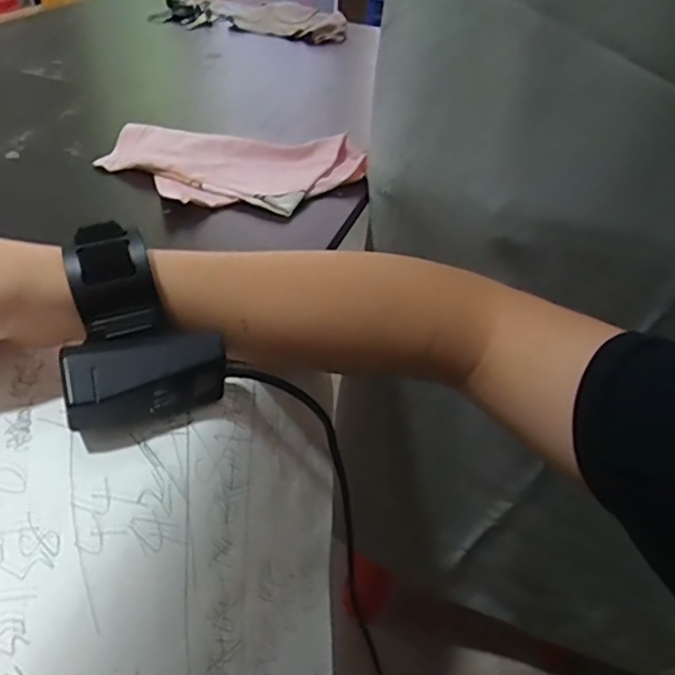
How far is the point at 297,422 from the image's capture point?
1.140ft

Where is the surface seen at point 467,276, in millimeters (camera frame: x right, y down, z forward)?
(76, -36, 356)

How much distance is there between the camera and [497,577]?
0.745 m

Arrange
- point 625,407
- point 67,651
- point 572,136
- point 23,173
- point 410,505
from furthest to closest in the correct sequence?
point 410,505
point 23,173
point 572,136
point 625,407
point 67,651

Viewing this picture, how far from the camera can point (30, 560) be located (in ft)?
0.721

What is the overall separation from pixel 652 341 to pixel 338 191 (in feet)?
0.887

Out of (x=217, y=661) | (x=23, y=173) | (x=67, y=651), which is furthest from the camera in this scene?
(x=23, y=173)

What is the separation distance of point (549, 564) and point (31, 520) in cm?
59.8

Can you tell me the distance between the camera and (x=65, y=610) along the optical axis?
0.210m

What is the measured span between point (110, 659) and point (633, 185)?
1.306ft

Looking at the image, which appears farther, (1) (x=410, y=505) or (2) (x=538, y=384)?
(1) (x=410, y=505)

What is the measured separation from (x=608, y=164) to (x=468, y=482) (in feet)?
1.204

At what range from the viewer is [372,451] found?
0.674 meters

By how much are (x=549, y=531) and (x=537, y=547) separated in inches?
1.45

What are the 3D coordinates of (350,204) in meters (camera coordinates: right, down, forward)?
(0.011, -0.107, 0.486)

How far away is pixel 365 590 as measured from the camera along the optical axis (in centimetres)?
94.2

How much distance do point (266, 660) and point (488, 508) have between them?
0.428 metres

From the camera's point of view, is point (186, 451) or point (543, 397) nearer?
point (186, 451)

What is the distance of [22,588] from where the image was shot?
0.693 feet

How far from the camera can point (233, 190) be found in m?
0.460

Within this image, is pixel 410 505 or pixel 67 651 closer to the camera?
pixel 67 651

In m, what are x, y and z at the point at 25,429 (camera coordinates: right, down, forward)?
(-0.139, 0.041, 0.270)

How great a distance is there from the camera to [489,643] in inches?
36.37
